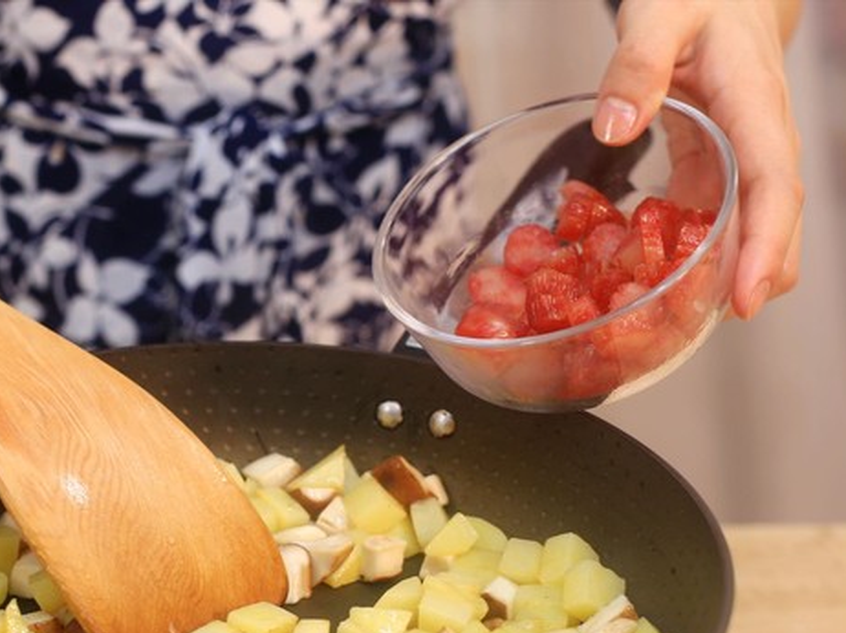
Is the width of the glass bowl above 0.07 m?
Yes
